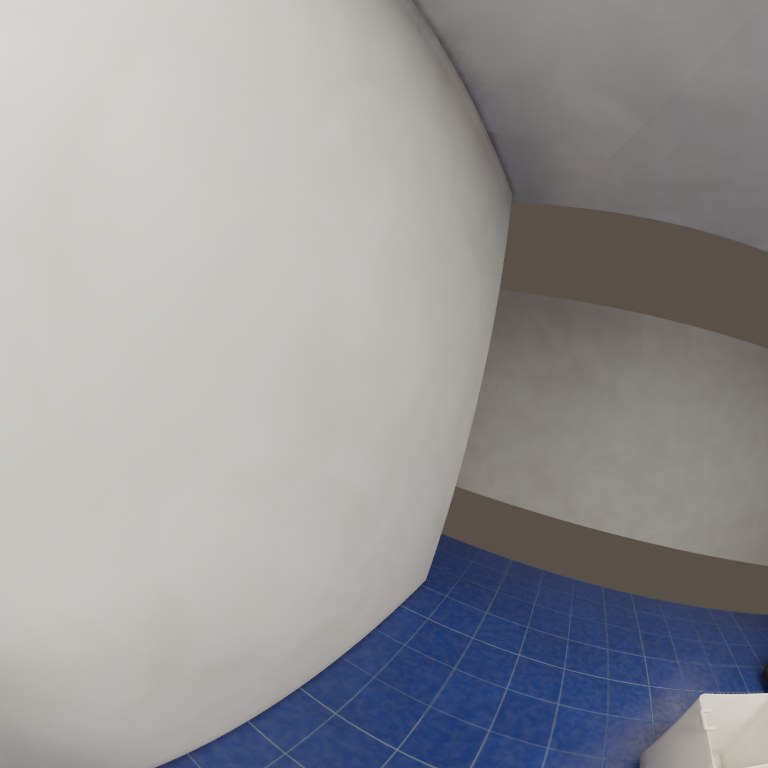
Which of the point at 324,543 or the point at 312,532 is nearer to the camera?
the point at 312,532

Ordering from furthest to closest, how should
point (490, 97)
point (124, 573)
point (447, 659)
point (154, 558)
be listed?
1. point (447, 659)
2. point (490, 97)
3. point (154, 558)
4. point (124, 573)

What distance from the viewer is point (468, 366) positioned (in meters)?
1.700

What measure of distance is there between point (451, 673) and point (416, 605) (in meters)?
0.584

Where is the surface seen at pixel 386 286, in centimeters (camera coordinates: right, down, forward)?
(0.7, -28.1, 92.5)

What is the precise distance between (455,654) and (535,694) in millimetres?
505

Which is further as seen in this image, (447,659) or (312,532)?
(447,659)

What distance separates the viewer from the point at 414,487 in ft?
4.697

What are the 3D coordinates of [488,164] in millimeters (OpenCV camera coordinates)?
(563, -1184, 1453)

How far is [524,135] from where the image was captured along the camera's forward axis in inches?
51.15

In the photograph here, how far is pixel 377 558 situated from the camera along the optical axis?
1281mm

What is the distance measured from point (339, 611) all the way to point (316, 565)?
1.303ft

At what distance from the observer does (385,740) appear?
29.66 inches

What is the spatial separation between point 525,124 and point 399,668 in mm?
2785

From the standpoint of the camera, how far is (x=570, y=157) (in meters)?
1.330

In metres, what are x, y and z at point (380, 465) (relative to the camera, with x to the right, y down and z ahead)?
(-0.012, 0.281, 1.120)

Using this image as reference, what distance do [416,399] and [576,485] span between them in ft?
11.431

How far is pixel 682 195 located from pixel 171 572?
269.1cm

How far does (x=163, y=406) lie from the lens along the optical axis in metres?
0.461

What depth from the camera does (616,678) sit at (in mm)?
998

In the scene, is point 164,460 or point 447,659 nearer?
point 164,460

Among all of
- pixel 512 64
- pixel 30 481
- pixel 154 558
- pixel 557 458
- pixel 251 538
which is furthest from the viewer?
pixel 557 458

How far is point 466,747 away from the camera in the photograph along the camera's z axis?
2.363 feet
